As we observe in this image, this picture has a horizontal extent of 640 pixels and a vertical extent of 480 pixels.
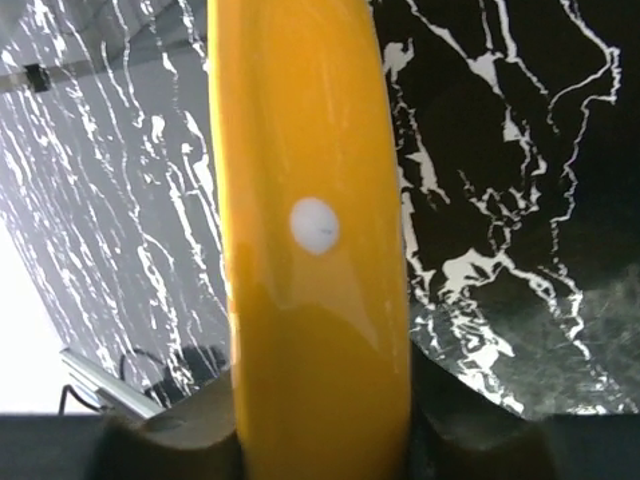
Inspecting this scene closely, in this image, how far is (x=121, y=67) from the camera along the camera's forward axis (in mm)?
328

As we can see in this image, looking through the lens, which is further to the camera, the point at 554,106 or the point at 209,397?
the point at 554,106

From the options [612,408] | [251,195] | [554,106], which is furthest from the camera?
[612,408]

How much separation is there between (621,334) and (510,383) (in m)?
0.052

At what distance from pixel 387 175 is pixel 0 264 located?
100.0 cm

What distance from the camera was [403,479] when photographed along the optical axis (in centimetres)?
8.7

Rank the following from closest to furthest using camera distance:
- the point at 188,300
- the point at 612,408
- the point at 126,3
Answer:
the point at 612,408, the point at 126,3, the point at 188,300

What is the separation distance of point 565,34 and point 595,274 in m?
0.070

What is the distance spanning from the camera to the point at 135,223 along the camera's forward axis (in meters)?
0.417

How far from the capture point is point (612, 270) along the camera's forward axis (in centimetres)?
14.9

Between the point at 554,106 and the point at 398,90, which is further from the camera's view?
the point at 398,90

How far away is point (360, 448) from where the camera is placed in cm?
8.0

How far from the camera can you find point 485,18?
5.86 inches

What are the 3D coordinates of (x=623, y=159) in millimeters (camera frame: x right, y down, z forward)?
(81, -21, 136)

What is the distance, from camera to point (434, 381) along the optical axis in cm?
9.3

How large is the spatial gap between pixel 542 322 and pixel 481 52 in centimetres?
9.0

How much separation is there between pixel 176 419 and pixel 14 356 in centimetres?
101.3

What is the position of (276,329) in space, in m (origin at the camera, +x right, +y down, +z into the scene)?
(-0.006, 0.013, 0.074)

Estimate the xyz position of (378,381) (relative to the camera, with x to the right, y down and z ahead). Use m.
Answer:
(0.009, 0.022, 0.080)

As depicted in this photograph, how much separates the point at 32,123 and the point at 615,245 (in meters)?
0.519

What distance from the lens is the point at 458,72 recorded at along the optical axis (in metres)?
0.162

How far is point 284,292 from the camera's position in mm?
74

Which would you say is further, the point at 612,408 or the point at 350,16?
the point at 612,408
